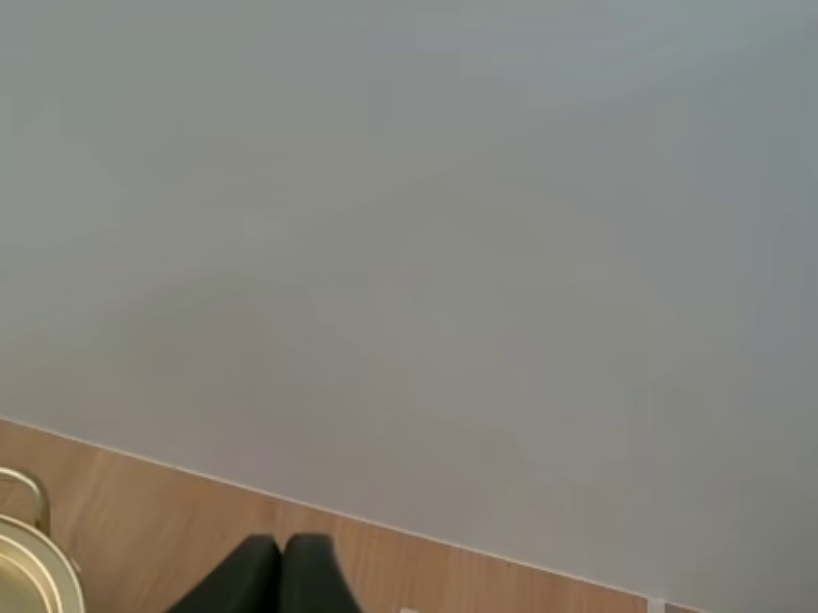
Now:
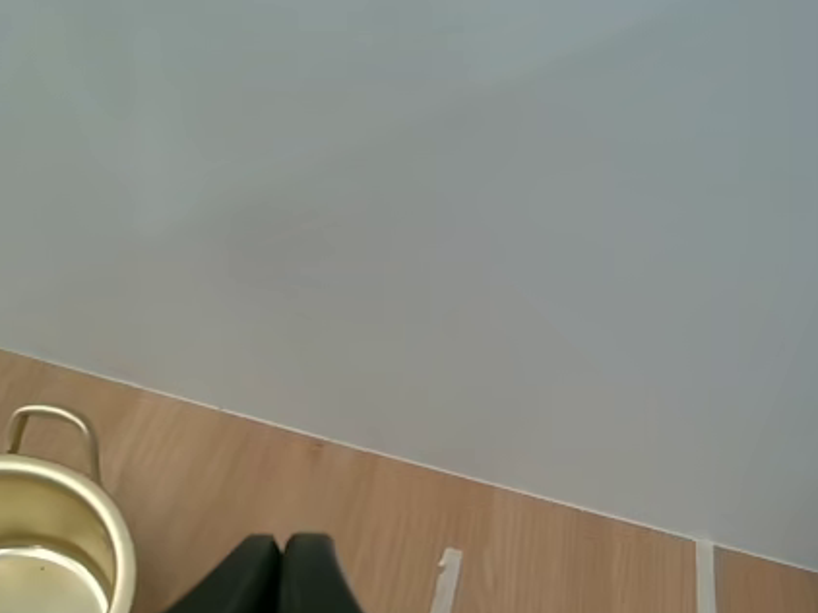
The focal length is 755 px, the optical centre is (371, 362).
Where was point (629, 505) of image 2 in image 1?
[581, 563]
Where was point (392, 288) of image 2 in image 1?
[347, 350]
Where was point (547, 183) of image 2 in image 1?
[495, 253]
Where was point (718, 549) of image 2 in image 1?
[669, 607]
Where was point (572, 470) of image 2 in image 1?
[526, 529]
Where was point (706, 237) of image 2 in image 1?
[647, 306]
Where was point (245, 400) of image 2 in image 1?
[201, 459]
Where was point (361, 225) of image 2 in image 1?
[317, 290]
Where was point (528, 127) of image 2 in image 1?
[476, 200]
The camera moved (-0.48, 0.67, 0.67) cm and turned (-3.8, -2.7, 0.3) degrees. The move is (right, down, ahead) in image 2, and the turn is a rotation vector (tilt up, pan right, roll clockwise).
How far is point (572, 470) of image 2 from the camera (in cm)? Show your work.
Same point in image 1: (526, 529)
Lens distortion: small
Without the rotation = (526, 529) rotated by (3.8, 2.7, -0.3) degrees = (562, 478)
Disparity in x = 562 - 572 = -10 px
Pixels from centre = 562 - 371 = 191 px
Depth = (focal length · move right - pixels from centre · move ahead) / disparity = (755 · (-0.48) - 191 · 0.67) / (-10) = (-362.4 - 127.97) / (-10) = -490.37 / (-10) = 49.0 cm
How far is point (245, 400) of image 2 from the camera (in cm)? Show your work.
Same point in image 1: (201, 459)
Lens distortion: small
Without the rotation = (201, 459) rotated by (3.8, 2.7, -0.3) degrees = (239, 409)
Disparity in y = 409 - 400 = 9 px, too small to triangulate
Estimated depth ≈ 53.5 cm
